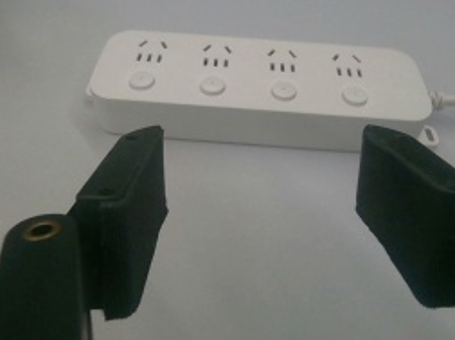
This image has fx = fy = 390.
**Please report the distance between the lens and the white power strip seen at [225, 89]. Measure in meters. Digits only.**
0.230

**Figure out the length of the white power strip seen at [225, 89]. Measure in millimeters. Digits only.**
199

